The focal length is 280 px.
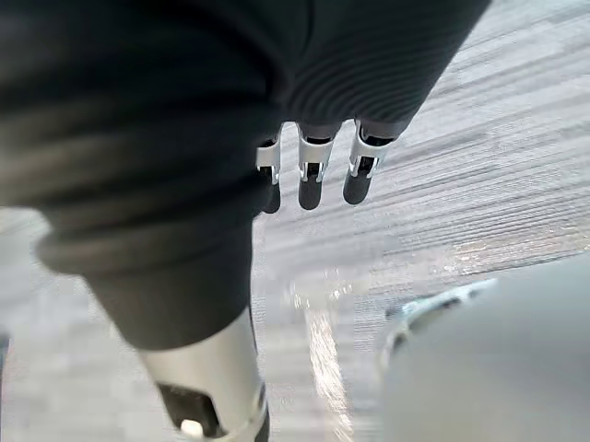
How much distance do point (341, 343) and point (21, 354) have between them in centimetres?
120.0

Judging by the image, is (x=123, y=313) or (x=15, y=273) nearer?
(x=123, y=313)

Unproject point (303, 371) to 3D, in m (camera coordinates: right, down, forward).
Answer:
(0.032, 0.284, 0.571)

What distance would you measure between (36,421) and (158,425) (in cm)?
57.5

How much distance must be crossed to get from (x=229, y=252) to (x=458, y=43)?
78mm

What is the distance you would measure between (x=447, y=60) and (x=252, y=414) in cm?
11.5

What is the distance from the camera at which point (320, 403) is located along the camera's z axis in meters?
0.55

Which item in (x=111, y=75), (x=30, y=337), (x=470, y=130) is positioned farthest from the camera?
(x=30, y=337)

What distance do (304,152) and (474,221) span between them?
460 mm

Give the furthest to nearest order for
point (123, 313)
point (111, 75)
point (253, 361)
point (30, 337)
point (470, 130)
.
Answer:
point (30, 337), point (470, 130), point (253, 361), point (123, 313), point (111, 75)

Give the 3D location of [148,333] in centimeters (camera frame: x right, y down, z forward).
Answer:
(-3.1, 2.3, 6.2)

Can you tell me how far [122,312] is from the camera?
0.06 meters

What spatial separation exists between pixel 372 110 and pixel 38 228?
1.44m

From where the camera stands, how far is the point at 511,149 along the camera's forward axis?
19.05 inches

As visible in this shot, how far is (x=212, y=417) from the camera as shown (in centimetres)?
7.3

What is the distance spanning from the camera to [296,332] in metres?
0.58

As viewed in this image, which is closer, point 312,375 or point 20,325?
point 312,375

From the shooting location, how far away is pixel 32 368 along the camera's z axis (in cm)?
96.4

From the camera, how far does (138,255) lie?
0.05 m

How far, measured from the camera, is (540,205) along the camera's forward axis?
45.3cm

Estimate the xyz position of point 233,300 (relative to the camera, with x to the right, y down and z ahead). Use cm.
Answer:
(-1.3, 1.7, 6.8)

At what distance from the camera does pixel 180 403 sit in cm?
7.1

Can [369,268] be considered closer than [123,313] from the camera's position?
No
